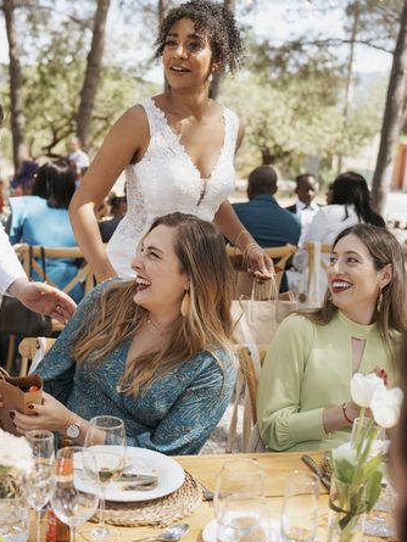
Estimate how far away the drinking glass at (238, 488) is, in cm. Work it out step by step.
Edges: (256, 460), (216, 517)
Physical span across the view ≈ 13.7 cm
Span in the image = √((256 - 216)² + (517 - 460)²) = 70 px
Focal length ≈ 780 px
Distance from the camera = focal length · physical span / span in the image = 780 · 13.7 / 70 = 152.7 cm
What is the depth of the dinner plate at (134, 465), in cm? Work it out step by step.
Edges: (75, 471), (185, 479)
Physical span across the view ≈ 26.8 cm
Span in the image = √((185 - 75)² + (479 - 471)²) = 110 px
Distance from the camera = focal length · physical span / span in the image = 780 · 26.8 / 110 = 190.0 cm
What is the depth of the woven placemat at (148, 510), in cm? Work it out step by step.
Edges: (107, 523), (202, 488)
Physical span across the view ≈ 23.0 cm
Span in the image = √((202 - 107)² + (523 - 488)²) = 101 px
Distance from the camera = focal length · physical span / span in the image = 780 · 23.0 / 101 = 177.6 cm
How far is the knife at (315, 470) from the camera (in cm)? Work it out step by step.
Edges: (302, 455), (330, 488)
Physical span across the view ≈ 11.6 cm
Span in the image = √((330 - 302)² + (488 - 455)²) = 43 px
Distance from the camera = focal length · physical span / span in the image = 780 · 11.6 / 43 = 210.4 cm
